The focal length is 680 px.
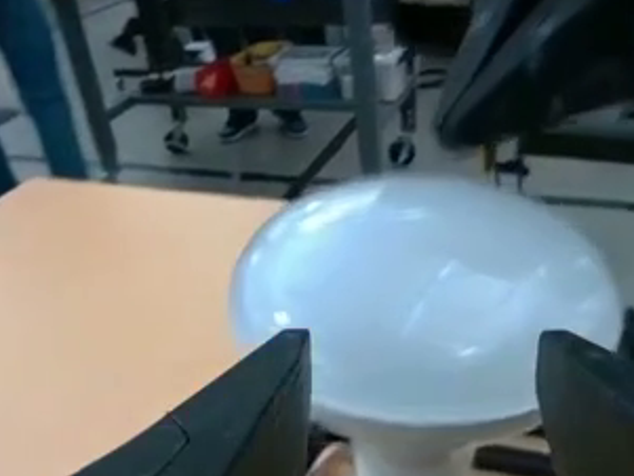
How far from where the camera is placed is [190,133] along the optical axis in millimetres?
3045

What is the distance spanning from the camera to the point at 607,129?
74.0 centimetres

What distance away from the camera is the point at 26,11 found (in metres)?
2.176

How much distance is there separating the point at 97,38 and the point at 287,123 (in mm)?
838

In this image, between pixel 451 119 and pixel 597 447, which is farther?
pixel 451 119

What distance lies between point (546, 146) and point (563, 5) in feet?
2.005

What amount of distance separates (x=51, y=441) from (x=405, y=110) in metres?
2.157

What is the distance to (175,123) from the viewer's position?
116.93 inches

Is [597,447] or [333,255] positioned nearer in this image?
[597,447]

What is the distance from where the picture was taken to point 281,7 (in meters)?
2.386

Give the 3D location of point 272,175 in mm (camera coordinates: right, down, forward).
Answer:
(-163, -236, 2624)

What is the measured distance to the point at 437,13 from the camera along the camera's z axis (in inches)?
10.85

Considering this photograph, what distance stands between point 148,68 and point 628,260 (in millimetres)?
1977

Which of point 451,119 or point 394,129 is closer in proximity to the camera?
point 451,119

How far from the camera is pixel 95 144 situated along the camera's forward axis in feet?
8.618

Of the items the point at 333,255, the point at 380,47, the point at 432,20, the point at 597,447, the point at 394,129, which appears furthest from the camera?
the point at 394,129

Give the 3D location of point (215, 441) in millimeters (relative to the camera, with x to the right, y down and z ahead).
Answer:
(-10, 20, 69)

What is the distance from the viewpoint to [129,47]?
9.272 ft

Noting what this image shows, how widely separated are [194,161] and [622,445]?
279.4 centimetres

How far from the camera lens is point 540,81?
20.8 cm

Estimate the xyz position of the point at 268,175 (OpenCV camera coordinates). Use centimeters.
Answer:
(-17.9, -23.7, 262.8)

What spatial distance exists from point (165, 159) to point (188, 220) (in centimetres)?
186.4

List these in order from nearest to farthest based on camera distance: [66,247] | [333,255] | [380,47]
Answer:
[333,255]
[66,247]
[380,47]
